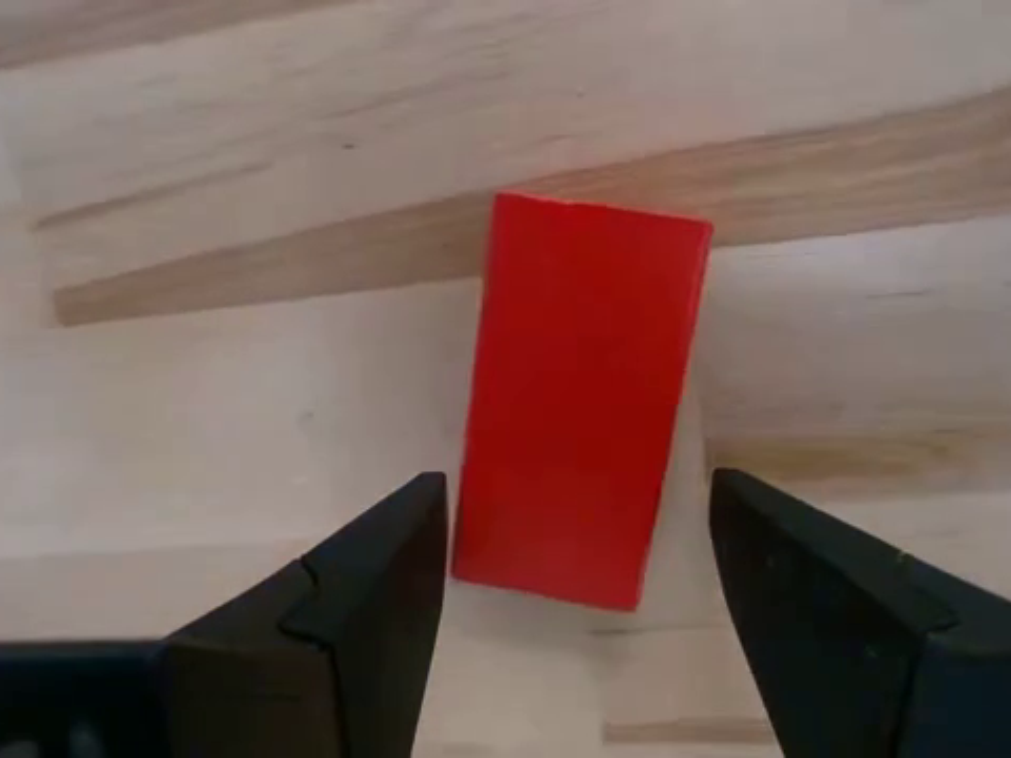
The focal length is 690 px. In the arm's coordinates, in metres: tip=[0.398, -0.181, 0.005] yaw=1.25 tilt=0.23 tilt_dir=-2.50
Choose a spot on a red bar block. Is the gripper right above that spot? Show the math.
Red bar block: pixel (578, 396)
Where the gripper would land: (588, 497)
Error right in the picture: about -0.002 m
Error up in the picture: about 0.018 m
Picture right, in the arm's axes = (cos(yaw), sin(yaw)) = (cos(1.25), sin(1.25)) = (0.315, 0.949)
Picture up, in the arm's axes = (-sin(yaw), cos(yaw)) = (-0.949, 0.315)
Move = error right * picture right + error up * picture up = -0.002 * (0.315, 0.949) + 0.018 * (-0.949, 0.315) = (-0.018, 0.004) m
Goal = tip + move = (0.398, -0.181) + (-0.018, 0.004) = (0.380, -0.177) m
Length of the move = sqrt((-0.018)^2 + 0.004^2) = 0.018 m
Lined up (within 0.02 m)? 0.018 < 0.02, so yes
